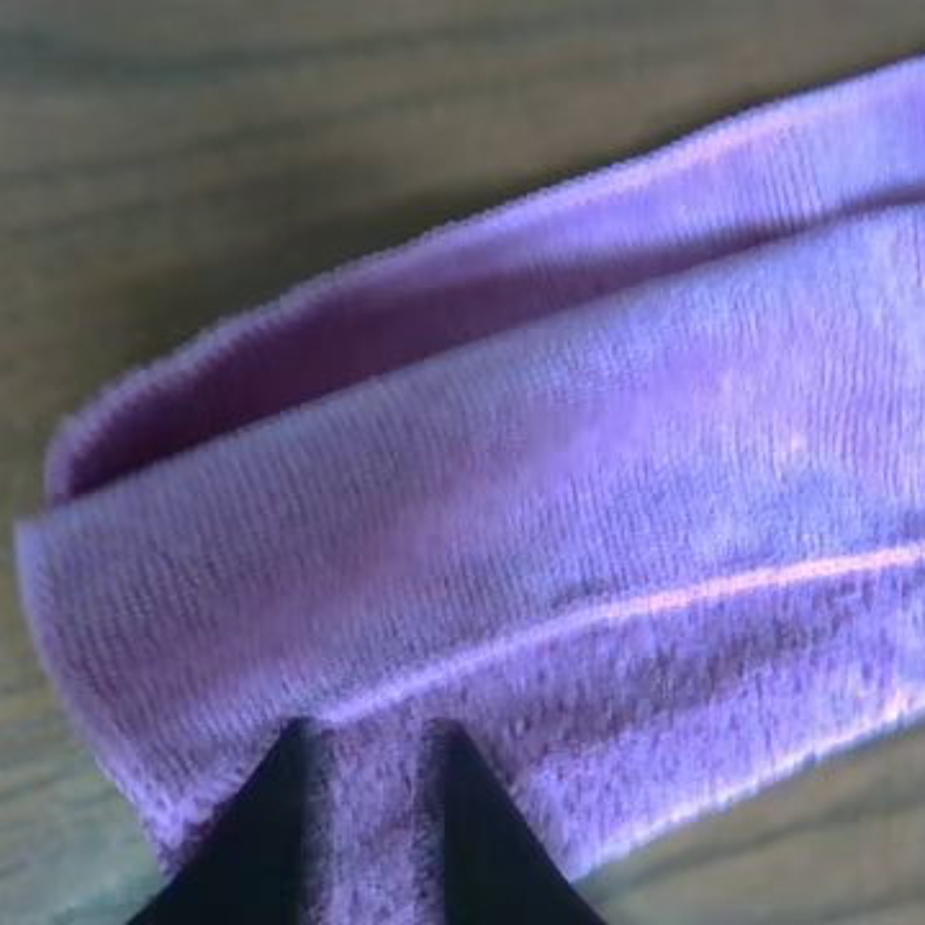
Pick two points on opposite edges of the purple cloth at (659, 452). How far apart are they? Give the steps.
True span ≈ 12.2 cm
Endpoints: (559, 188), (781, 774)
Span in pixels = sqrt((781 - 559)^2 + (774 - 188)^2) = 627 px
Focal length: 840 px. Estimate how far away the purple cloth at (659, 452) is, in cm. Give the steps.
Distance = focal length * true span / span in pixels = 840 * 12.2 / 627 = 16.3 cm
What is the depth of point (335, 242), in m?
0.173
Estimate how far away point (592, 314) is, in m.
0.157
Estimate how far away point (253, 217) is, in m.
0.172
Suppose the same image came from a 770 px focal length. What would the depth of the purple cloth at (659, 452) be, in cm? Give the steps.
Distance = focal length * true span / span in pixels = 770 * 12.2 / 627 = 15.0 cm
